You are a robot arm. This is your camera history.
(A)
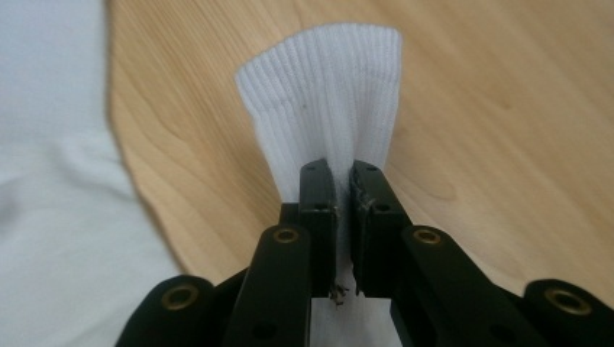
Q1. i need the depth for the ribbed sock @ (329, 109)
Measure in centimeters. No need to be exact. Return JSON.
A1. {"result_cm": 12}

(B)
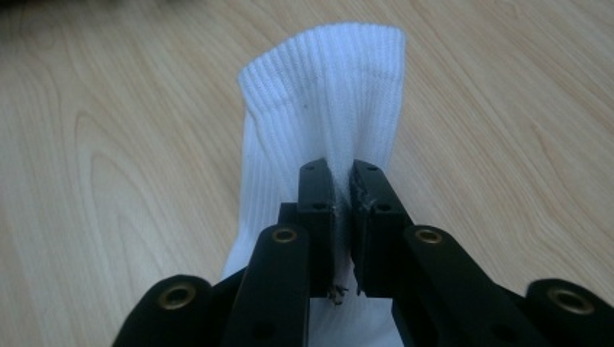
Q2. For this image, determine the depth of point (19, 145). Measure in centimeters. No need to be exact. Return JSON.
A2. {"result_cm": 16}

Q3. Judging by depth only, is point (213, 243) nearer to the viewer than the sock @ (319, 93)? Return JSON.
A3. {"result": false}

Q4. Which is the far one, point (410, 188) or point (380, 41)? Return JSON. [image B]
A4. {"result": "point (410, 188)"}

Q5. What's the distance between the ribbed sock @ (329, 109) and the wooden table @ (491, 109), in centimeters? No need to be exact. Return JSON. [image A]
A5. {"result_cm": 11}

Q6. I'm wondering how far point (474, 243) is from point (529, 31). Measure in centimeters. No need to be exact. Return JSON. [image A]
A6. {"result_cm": 14}

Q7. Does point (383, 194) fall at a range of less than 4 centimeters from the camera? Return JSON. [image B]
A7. {"result": false}

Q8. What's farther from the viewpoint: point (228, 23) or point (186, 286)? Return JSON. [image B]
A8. {"result": "point (228, 23)"}

